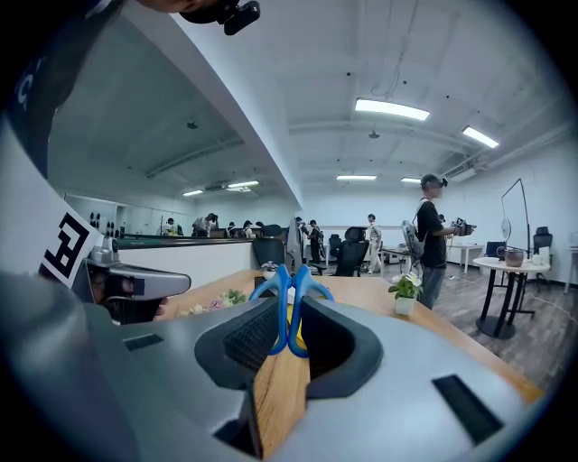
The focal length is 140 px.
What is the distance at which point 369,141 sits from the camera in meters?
2.85

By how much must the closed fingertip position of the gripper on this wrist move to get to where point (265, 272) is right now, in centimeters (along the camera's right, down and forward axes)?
(-9.2, 12.1, 44.0)

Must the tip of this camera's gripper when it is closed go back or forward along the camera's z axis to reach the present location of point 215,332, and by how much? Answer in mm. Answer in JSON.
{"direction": "back", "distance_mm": 51}

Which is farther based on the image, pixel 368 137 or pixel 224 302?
pixel 368 137

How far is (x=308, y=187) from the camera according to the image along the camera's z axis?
5.17 meters

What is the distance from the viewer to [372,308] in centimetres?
43.4

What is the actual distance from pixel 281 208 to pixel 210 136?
131.41 inches

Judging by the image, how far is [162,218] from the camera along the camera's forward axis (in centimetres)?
418.7

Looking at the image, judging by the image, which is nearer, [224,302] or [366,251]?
[224,302]

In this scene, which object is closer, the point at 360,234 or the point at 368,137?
the point at 360,234

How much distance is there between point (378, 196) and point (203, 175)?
259.69 inches

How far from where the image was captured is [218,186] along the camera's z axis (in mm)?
4835

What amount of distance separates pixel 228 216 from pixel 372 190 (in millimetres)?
5793

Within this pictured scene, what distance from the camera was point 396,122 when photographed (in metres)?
2.03

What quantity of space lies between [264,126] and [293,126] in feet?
5.08

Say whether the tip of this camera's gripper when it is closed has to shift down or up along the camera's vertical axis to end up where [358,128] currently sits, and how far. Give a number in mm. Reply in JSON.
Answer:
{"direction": "up", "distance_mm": 2315}

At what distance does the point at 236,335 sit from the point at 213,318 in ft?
0.05

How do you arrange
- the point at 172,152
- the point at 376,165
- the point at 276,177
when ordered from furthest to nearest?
the point at 376,165 → the point at 172,152 → the point at 276,177

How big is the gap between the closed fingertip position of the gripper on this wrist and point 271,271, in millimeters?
455

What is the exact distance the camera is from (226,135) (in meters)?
2.74

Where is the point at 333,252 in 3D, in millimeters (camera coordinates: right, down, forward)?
(1541, 759, 4688)

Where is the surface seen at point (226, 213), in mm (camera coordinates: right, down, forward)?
(-2720, -743, 5508)

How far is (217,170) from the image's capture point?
13.760 feet

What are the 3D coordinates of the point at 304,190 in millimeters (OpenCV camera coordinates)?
(573, -1559, 5199)

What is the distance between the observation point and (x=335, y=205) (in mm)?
4902

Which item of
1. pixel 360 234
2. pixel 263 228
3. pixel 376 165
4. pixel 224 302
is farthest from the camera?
pixel 376 165

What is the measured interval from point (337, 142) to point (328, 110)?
37.78 inches
